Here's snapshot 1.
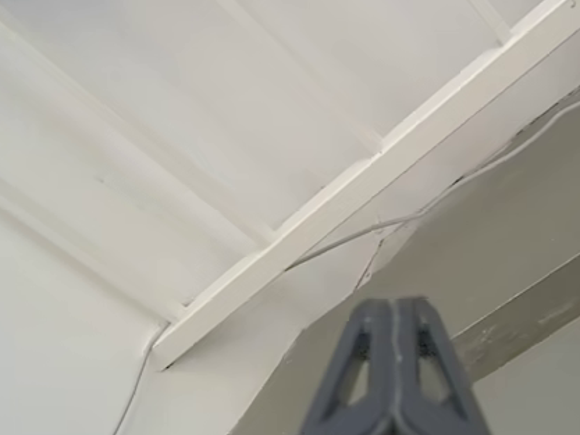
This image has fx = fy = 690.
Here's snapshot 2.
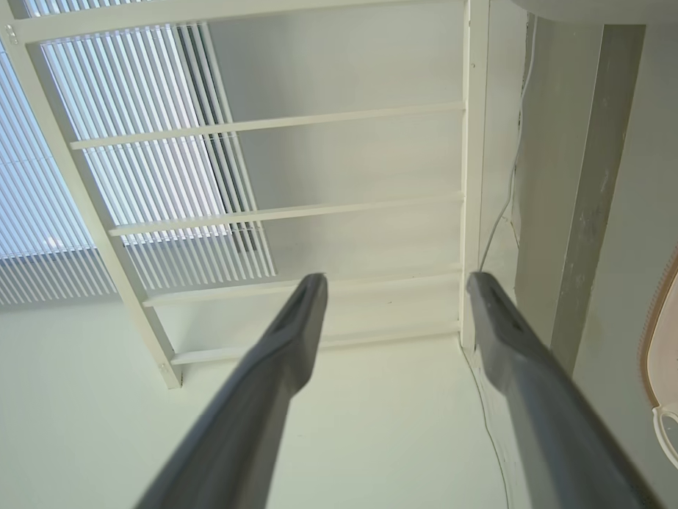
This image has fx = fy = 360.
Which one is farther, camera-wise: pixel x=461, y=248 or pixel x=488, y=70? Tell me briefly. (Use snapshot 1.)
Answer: Pixel x=461, y=248 lies farther out.
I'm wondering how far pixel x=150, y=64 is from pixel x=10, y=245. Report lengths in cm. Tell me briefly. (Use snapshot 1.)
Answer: Approximately 31.4cm.
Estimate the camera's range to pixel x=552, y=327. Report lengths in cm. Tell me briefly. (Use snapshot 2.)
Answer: The camera is 76.0cm from pixel x=552, y=327.
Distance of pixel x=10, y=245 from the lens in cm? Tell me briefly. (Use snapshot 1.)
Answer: About 90.7cm from the camera.
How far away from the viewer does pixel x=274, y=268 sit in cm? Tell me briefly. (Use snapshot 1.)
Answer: Roughly 87.8cm from the viewpoint.
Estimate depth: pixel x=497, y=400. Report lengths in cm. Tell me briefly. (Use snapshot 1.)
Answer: That's 71.9cm.
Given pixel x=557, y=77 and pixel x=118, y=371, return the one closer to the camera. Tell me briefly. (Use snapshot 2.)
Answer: Pixel x=557, y=77 is closer.
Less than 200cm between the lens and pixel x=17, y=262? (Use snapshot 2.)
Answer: yes
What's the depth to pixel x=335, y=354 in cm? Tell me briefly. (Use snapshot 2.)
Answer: Depth: 100.5cm.
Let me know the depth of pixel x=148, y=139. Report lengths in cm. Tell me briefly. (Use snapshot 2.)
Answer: 80.9cm, roughly.
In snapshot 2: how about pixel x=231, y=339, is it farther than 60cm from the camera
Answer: yes
